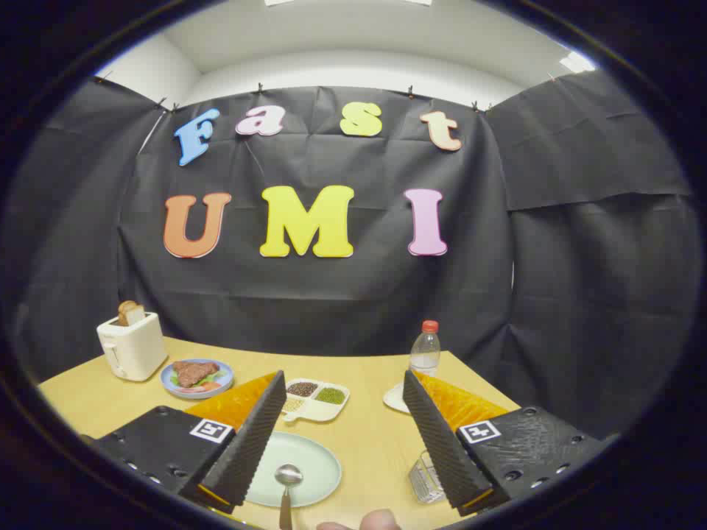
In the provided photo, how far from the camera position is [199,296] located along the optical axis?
80.3 centimetres

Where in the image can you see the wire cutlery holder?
(424, 476)

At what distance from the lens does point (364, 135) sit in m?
0.919

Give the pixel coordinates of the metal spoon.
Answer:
(288, 479)

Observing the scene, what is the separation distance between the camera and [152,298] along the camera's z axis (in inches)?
29.59

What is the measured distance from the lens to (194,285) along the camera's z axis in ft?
2.628

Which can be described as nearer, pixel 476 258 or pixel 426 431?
pixel 426 431

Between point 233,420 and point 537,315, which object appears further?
point 537,315

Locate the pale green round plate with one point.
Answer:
[310, 460]

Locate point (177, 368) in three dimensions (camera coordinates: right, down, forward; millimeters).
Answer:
(-456, 302, 422)

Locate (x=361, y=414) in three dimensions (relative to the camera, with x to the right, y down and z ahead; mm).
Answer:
(18, 358, 403)

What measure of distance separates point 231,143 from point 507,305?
150.6 centimetres

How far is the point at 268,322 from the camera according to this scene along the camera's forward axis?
84.3cm

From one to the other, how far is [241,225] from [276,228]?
0.485 feet

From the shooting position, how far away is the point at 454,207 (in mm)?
943

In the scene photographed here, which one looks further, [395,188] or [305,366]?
[395,188]

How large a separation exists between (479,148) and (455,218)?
20.29 inches

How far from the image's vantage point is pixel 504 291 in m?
0.915

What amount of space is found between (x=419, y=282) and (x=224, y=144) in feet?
3.637

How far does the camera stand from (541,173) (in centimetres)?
72.4
